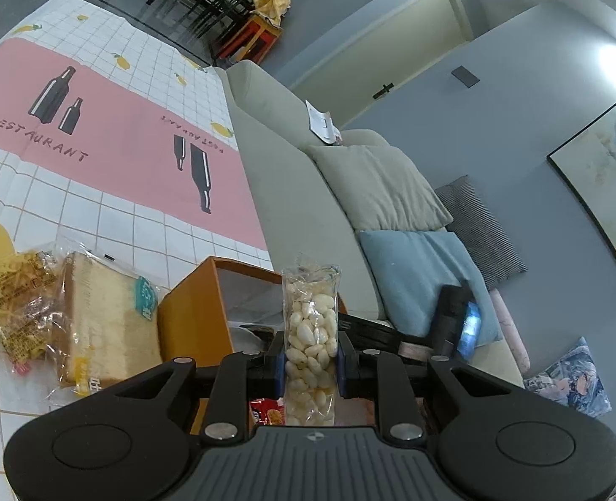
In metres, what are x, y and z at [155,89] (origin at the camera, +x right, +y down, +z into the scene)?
(-0.322, -0.343, 0.549)

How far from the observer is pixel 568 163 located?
0.99m

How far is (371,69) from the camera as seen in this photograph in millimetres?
2539

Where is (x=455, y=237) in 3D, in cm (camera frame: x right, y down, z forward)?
(53.4, -5.3, 106.0)

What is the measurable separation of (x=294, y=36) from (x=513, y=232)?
2420 millimetres

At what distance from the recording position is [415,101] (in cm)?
156.8

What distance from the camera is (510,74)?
4.080 ft

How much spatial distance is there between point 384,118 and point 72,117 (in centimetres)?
165.4

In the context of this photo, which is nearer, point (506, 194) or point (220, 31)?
point (506, 194)

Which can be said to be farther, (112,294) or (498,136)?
(498,136)

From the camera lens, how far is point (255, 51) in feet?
7.80

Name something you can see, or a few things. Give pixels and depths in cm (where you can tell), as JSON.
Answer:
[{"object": "striped dark cushion", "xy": [481, 227], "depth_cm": 112.0}, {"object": "light blue cushion", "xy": [414, 278], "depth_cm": 86.5}, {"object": "checked tablecloth", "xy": [101, 202], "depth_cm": 31.9}, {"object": "beige cushion", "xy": [379, 189], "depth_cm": 107.2}, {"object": "framed painting", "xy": [608, 185]}]

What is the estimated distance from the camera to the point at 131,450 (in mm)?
48

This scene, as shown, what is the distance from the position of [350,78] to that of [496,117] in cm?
169.0

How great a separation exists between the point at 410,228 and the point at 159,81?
895 mm

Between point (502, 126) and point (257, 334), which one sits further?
point (502, 126)

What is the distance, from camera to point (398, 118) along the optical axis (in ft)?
5.29

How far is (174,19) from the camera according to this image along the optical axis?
2.28 m
